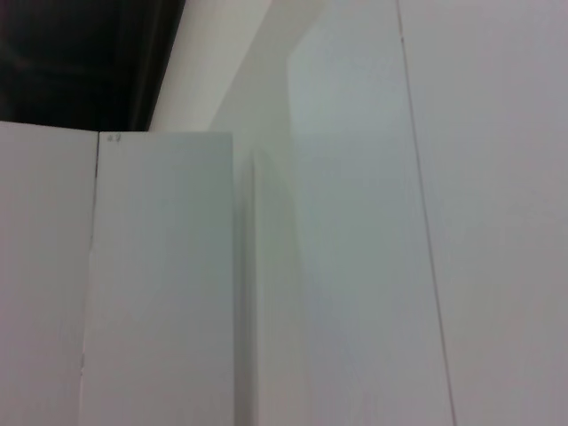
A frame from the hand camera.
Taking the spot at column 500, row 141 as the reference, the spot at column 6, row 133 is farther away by 0.9 metres.
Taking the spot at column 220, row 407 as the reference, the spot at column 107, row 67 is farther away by 2.7 metres.
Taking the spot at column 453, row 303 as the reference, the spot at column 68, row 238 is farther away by 0.8 metres.
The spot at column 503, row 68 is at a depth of 0.6 metres.
